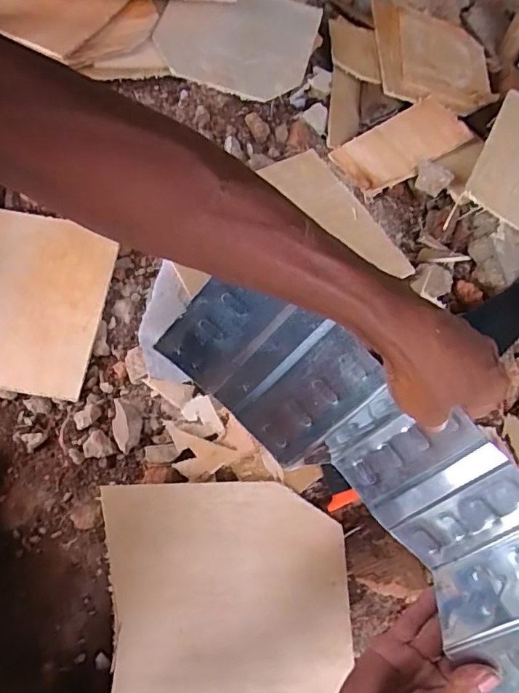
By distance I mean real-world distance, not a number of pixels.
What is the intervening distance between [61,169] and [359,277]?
0.153 metres

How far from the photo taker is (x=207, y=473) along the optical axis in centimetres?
55.7

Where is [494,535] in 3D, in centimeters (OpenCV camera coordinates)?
(18.1, 14.5, 39.0)

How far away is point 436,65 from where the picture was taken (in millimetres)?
805

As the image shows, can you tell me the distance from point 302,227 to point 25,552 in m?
0.496

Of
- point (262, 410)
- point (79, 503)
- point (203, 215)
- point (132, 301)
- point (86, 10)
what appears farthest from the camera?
point (86, 10)

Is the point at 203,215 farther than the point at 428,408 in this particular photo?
No

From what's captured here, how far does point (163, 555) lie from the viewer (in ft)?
1.686

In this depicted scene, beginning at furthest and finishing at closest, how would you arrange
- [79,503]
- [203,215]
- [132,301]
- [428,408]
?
[132,301] → [79,503] → [428,408] → [203,215]

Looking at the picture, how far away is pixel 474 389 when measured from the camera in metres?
0.313

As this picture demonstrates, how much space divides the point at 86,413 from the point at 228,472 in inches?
7.40

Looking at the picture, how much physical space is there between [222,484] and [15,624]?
0.808 feet

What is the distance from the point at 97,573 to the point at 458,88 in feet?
2.776

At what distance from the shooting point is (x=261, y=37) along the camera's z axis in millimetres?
720

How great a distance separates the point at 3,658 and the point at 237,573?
23.9 centimetres

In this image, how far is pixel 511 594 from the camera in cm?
36.3

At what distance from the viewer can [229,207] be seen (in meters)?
0.244

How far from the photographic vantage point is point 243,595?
50.2cm

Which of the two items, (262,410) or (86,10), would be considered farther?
(86,10)

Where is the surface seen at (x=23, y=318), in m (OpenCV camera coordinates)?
(-0.297, -0.035, 0.639)

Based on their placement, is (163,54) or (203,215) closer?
(203,215)

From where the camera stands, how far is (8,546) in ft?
1.839

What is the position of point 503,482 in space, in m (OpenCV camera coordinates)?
(0.181, 0.101, 0.377)
